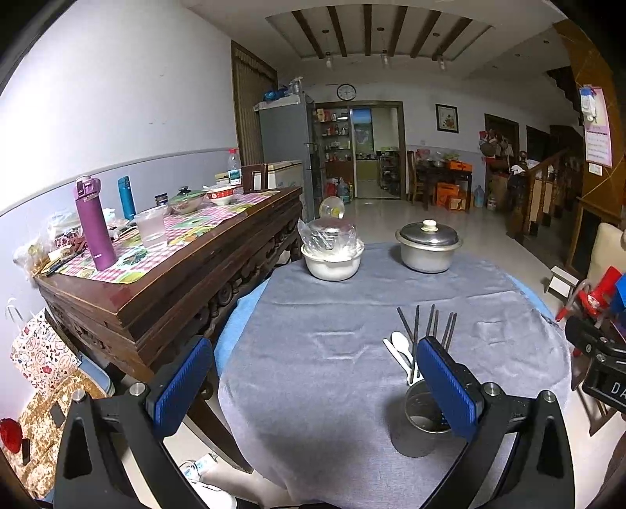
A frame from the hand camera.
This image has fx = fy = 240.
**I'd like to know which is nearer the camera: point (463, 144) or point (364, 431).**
Point (364, 431), I think.

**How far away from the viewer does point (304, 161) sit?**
About 2.85 m from the camera.

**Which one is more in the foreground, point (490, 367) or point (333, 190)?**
Point (490, 367).

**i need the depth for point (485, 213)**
About 3.52 m.

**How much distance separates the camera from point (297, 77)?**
2.38 m.

